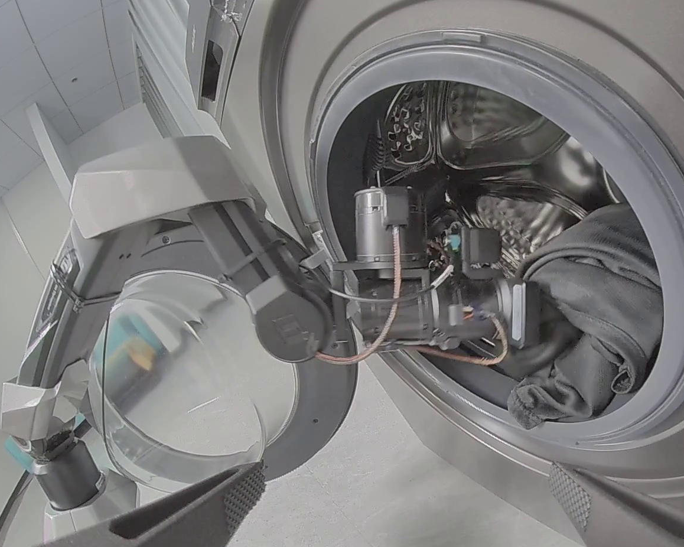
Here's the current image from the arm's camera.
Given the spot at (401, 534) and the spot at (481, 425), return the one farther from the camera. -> The spot at (401, 534).
